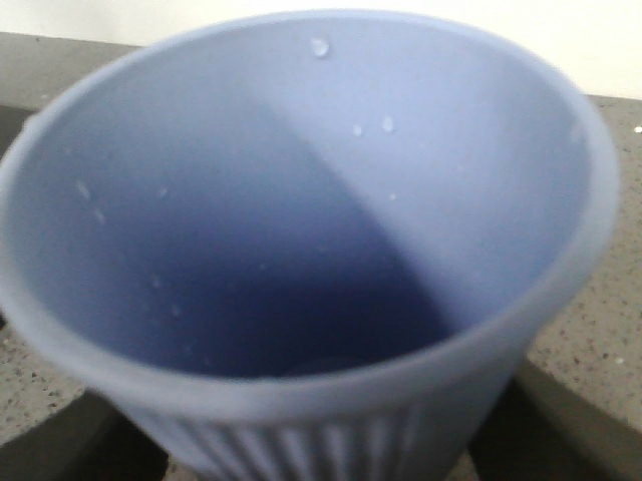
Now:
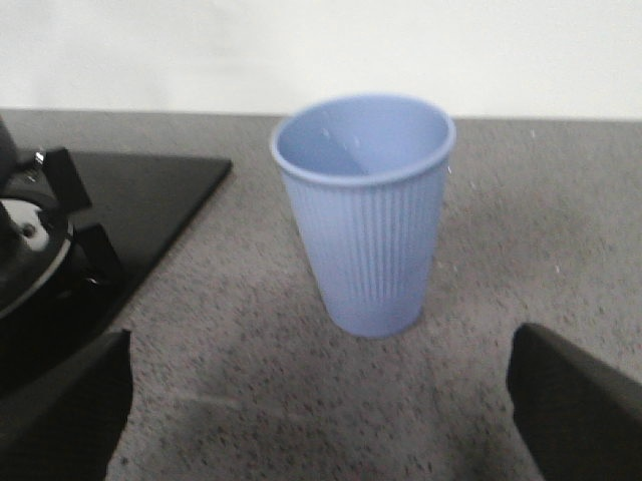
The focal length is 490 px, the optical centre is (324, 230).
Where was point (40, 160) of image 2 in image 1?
out of view
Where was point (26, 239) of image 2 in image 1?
out of view
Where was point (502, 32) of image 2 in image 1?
out of view
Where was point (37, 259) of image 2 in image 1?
out of view
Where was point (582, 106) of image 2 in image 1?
out of view
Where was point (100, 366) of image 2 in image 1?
on the gripper
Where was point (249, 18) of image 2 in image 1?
out of view
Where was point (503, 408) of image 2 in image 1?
out of view
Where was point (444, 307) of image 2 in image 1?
out of view
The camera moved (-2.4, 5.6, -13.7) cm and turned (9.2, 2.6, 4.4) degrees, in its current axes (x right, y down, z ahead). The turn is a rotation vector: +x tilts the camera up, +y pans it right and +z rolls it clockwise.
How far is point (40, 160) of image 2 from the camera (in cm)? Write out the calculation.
Match in image 1: out of view, so can't triangulate
Depth by eye ≈ 33.1 cm
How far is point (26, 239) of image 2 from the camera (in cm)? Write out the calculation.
Match in image 1: out of view, so can't triangulate
Depth by eye ≈ 34.5 cm
